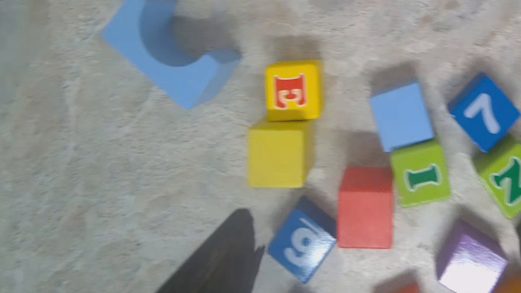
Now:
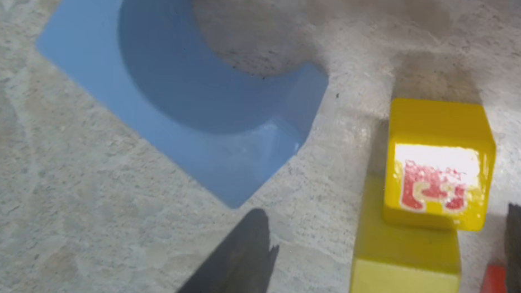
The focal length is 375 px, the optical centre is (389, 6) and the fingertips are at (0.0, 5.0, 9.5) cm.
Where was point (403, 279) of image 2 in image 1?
[272, 136]
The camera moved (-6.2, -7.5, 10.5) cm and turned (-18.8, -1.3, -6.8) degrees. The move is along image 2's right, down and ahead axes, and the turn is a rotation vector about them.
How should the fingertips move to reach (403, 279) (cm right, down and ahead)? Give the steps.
Match in image 1: (272, 136)
Lens distortion: small
Without the rotation = (272, 136) rotated by (18.8, 1.3, 6.8) degrees = (280, -5)
Parallax in y = -5 - 279 = -284 px
Pixels from centre = -5 - 6 = -11 px
Depth = (focal length * move down - pixels from centre * move ahead) / parallax = (375 * (-7.5) - (-11) * 10.5) / (-284) = (-2812.5 - (-115.5)) / (-284) = -2697 / (-284) = 9.5 cm
Right of the camera: about 0.4 cm
Down from the camera: about 6.5 cm
Offset = (right, down, depth) - fingertips = (0.4, 6.5, 9.5) - (0.0, 5.0, 9.5) = (0.4, 1.5, 0.0) cm
If I closed now, would that point be between the fingertips? maybe
